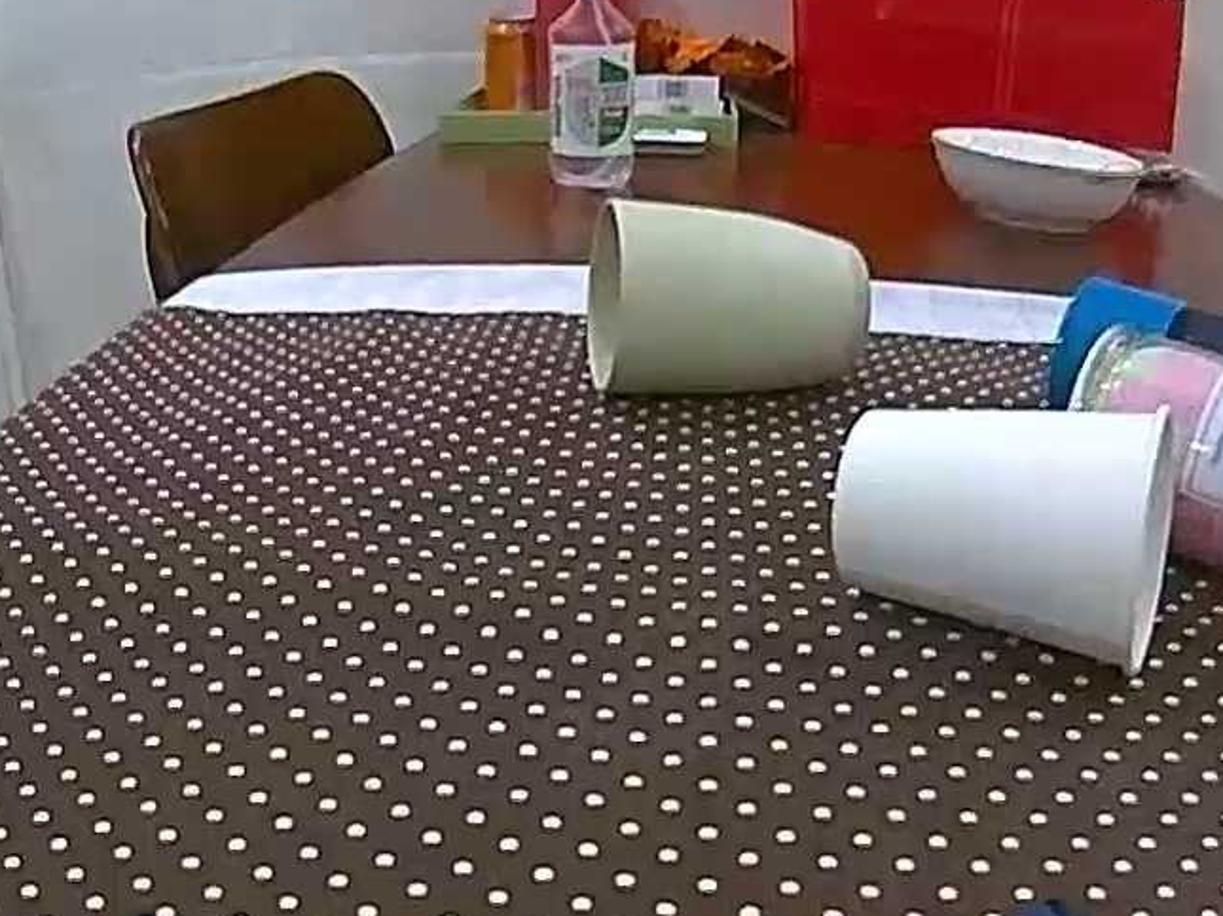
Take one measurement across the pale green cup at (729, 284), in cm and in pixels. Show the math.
Real size: about 7.4 cm
Edge pixels: (729, 211), (729, 395)
Size in pixels = 395 - 211 = 184 px
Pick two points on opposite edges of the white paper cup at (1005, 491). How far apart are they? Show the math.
Real size: about 6.0 cm
Edge pixels: (981, 628), (1020, 409)
Size in pixels = sqrt((1020 - 981)^2 + (628 - 409)^2) = 222 px
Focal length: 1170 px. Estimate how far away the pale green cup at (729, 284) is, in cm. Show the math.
Depth = focal length * real size / size in pixels = 1170 * 7.4 / 184 = 47.1 cm
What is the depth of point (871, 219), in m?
0.798
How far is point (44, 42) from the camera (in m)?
1.311
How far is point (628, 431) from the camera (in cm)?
44.3
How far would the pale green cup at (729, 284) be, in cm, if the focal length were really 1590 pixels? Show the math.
Depth = focal length * real size / size in pixels = 1590 * 7.4 / 184 = 63.9 cm
